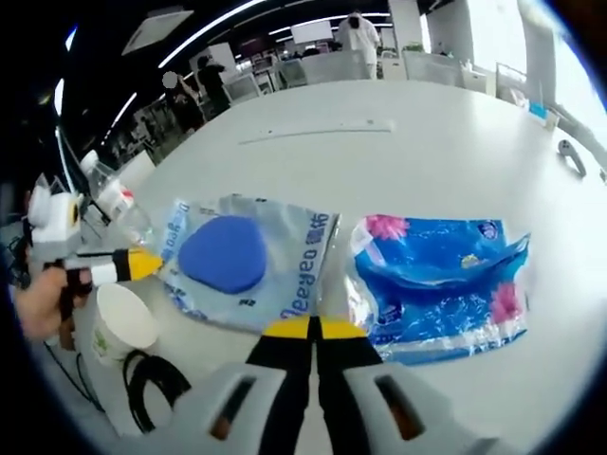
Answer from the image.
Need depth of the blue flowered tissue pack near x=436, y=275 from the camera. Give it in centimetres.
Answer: 9.8 centimetres, roughly.
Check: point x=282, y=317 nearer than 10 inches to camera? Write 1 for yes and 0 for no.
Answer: 1
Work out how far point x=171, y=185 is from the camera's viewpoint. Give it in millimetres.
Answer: It's 349 millimetres away.
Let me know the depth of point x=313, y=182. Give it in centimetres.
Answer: I'd say 22.3 centimetres.
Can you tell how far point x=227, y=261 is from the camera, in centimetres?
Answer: It's about 15.9 centimetres away.
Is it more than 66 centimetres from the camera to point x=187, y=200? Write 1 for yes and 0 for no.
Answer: 0
